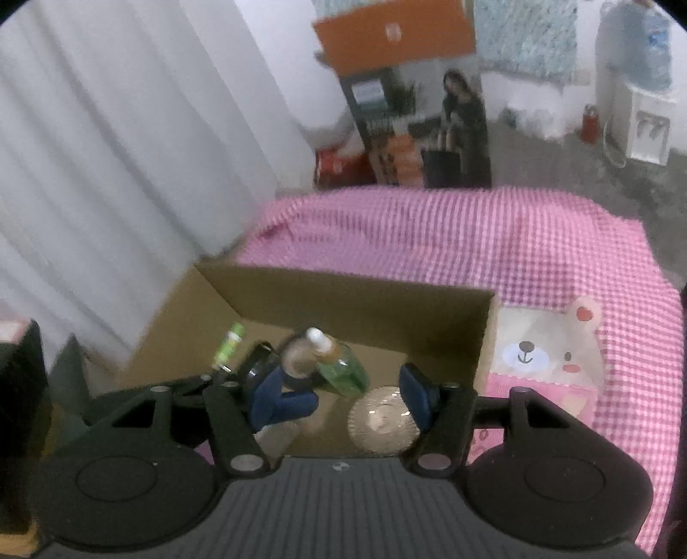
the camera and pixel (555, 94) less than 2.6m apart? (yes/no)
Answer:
yes
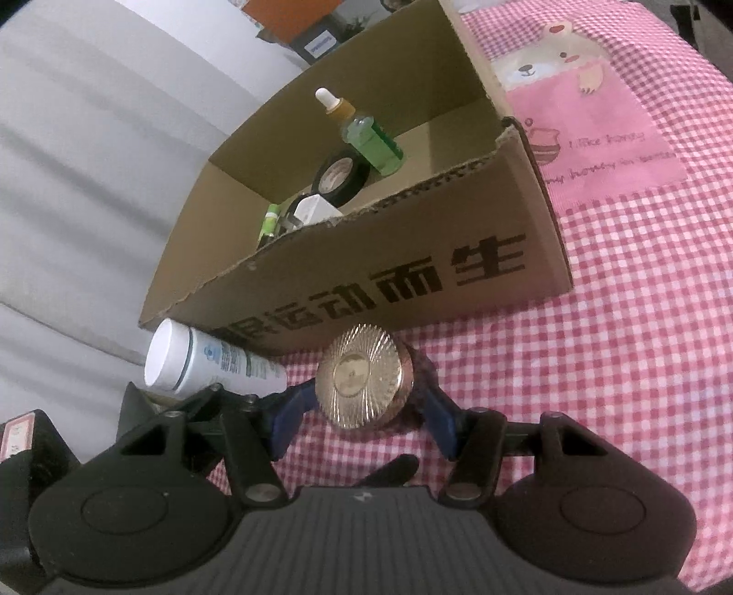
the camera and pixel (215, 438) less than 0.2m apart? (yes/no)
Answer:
yes
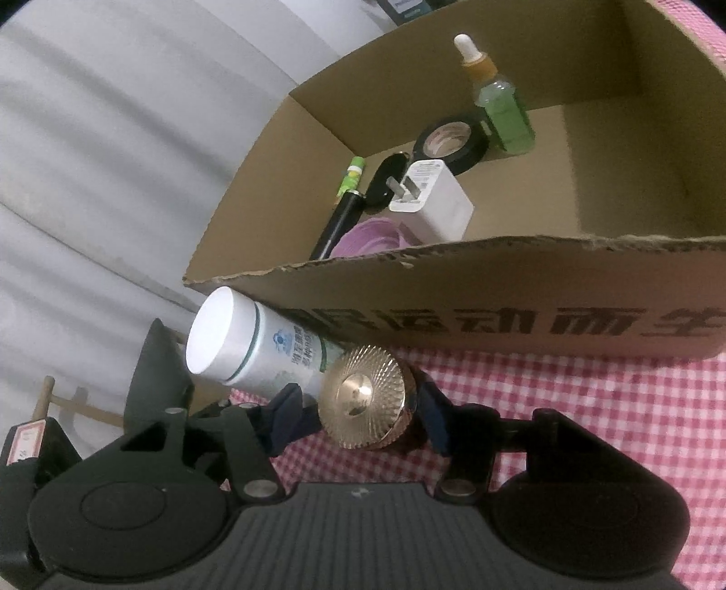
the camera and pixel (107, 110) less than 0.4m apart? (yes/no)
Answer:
no
